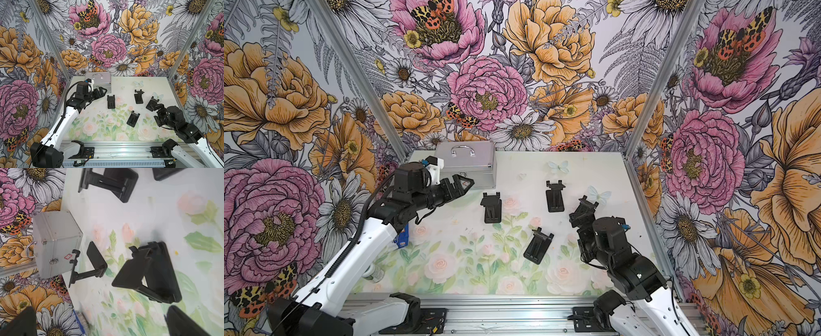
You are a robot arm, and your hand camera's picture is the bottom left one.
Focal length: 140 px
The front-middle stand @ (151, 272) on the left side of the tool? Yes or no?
No

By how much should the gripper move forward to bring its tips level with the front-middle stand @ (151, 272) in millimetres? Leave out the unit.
169

